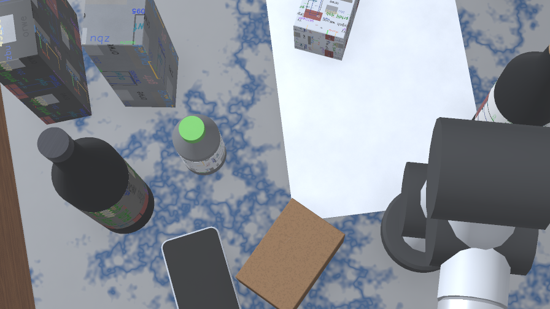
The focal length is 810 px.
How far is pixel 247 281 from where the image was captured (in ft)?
3.110

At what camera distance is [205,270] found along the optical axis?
1.010m

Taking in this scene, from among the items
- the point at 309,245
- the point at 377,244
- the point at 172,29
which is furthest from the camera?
the point at 172,29

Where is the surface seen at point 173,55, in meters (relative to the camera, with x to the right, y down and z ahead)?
(-0.132, -0.129, 1.052)

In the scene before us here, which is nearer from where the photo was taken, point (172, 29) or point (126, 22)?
point (126, 22)

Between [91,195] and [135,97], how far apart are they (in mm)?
229

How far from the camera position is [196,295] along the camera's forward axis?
1.003 meters

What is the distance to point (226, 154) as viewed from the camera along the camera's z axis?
3.464ft

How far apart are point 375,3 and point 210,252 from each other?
15.84 inches

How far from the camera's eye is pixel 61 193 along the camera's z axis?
0.851 meters

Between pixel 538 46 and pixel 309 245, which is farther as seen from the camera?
pixel 538 46

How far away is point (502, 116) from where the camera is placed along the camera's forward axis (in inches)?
35.27

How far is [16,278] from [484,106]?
83.0 centimetres

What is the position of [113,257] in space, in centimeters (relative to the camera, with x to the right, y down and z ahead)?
(-20.5, 13.1, 102.8)

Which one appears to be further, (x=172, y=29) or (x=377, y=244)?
(x=172, y=29)

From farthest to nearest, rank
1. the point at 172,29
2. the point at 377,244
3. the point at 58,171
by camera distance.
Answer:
the point at 172,29 > the point at 377,244 > the point at 58,171

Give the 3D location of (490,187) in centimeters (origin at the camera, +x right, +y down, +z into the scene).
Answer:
(15.4, 2.3, 57.8)

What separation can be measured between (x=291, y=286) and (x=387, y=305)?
13.4cm

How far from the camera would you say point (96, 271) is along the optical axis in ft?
3.361

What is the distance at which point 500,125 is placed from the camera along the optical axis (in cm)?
60.2

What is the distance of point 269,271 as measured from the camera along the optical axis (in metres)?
0.950

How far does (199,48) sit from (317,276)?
353mm

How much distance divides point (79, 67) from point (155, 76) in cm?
15.6
